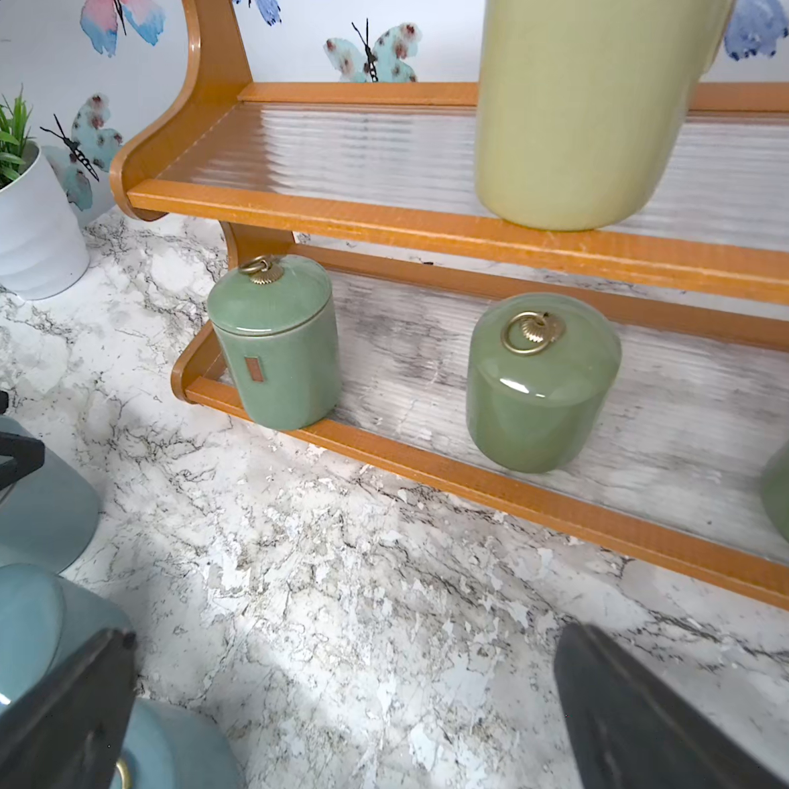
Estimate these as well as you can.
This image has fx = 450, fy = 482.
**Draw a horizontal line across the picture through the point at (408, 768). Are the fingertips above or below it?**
The fingertips appear above the point at (408, 768) in the picture.

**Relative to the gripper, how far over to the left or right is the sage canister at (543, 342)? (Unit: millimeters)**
For the sage canister at (543, 342): 102 millimeters to the right.

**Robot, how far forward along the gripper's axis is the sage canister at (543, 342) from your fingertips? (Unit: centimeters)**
Close to 15.1 centimeters.

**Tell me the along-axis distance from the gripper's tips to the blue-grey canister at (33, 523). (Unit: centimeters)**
Around 14.5 centimeters forward.

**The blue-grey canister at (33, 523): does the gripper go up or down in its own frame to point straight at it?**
To aim directly at the blue-grey canister at (33, 523), the end effector must shift, in its own frame, down.

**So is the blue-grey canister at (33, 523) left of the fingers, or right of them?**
Left, that's it.

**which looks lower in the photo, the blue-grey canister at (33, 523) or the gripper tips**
In the photo, the gripper tips appear lower than the blue-grey canister at (33, 523).

